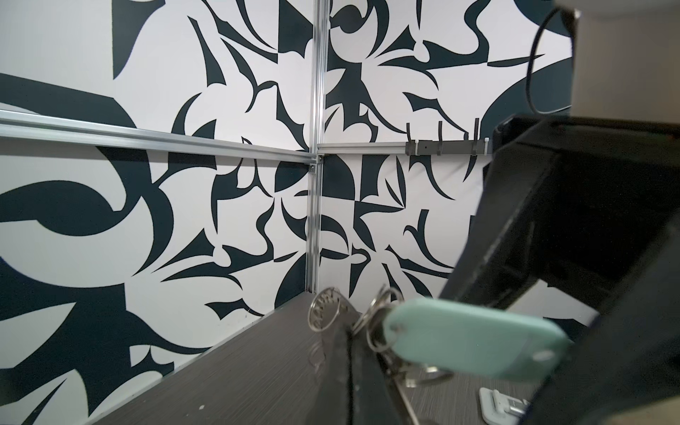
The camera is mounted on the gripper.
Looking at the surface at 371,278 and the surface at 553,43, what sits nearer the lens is the surface at 553,43.
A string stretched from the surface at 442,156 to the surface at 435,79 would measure eighteen centimetres.
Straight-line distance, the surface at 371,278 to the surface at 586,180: sixty-eight centimetres.
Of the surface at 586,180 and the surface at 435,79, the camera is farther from the surface at 435,79.
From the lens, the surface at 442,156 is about sixty centimetres away.
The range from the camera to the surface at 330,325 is twelve centimetres.
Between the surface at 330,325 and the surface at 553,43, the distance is sixty-six centimetres.
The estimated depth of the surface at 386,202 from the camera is sixty-nine centimetres.
